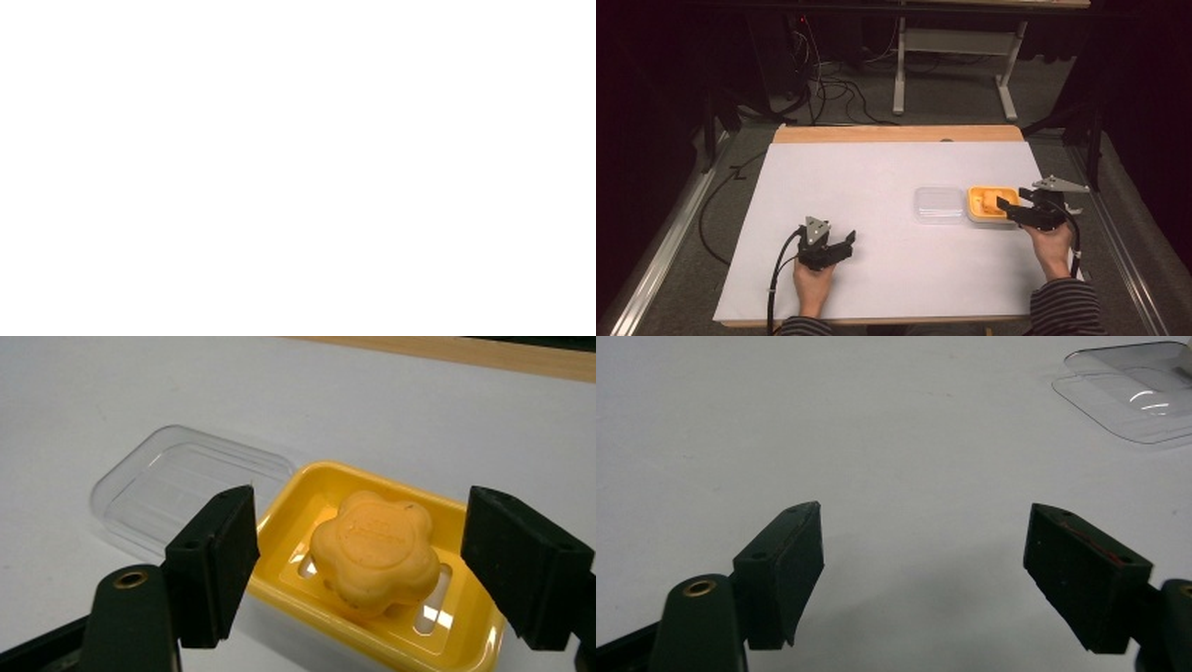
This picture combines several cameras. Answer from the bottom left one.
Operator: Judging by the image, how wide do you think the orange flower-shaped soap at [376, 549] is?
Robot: Looks like 6.2 centimeters.
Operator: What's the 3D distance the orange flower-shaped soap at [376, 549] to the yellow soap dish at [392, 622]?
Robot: Around 4.4 centimeters, point to point.
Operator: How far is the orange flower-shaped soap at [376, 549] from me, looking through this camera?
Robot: I'd say 16.0 centimeters.
